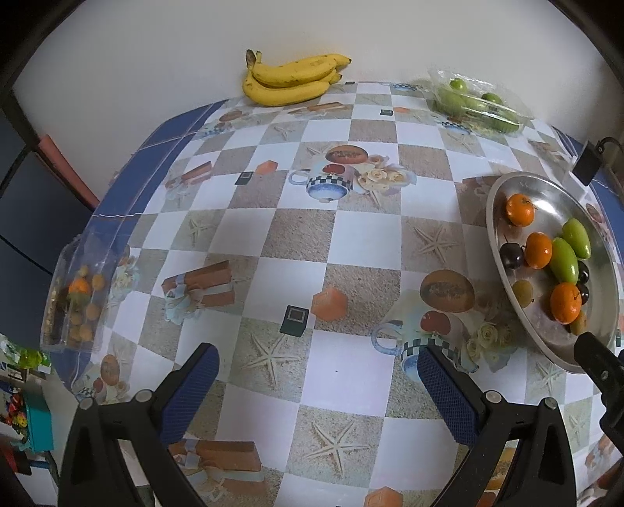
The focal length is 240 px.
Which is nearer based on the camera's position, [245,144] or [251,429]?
[251,429]

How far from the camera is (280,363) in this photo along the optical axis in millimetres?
185

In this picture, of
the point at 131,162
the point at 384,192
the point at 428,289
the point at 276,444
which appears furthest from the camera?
the point at 131,162

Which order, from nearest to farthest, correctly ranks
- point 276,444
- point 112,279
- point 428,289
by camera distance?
point 276,444 → point 428,289 → point 112,279

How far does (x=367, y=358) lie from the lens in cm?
17.6

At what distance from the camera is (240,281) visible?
0.735 feet

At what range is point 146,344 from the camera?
0.212 metres

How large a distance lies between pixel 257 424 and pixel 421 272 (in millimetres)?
193

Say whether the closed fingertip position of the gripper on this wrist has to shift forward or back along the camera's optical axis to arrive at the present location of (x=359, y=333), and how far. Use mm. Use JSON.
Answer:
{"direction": "forward", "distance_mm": 55}

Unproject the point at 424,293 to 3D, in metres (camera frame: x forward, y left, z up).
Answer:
(0.191, -0.093, -0.016)

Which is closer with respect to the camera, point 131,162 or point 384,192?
point 384,192

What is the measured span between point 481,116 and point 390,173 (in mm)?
238

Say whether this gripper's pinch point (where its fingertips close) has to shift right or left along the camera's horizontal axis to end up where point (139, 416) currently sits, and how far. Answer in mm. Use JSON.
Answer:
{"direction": "left", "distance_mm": 56}

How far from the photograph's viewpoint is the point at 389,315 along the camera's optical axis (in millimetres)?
188

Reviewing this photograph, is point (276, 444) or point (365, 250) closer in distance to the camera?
point (276, 444)

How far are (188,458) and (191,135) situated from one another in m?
0.544

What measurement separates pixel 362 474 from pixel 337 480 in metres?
0.021

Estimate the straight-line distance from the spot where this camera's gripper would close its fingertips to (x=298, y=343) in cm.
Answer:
6.5

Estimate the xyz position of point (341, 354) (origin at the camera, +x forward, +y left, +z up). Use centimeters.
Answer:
(18.0, -2.0, -6.3)

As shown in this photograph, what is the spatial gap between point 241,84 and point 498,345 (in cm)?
67.2

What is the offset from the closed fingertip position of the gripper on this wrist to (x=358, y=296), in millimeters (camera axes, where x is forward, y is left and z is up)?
(69, -36, 16)

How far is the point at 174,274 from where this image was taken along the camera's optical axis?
24.3 cm

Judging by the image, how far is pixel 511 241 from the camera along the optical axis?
0.192 meters

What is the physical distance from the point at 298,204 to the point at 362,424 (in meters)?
0.222

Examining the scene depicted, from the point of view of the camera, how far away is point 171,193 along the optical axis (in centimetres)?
31.3

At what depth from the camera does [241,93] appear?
443mm

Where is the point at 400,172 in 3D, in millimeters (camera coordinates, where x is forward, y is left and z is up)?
(250, -98, 118)
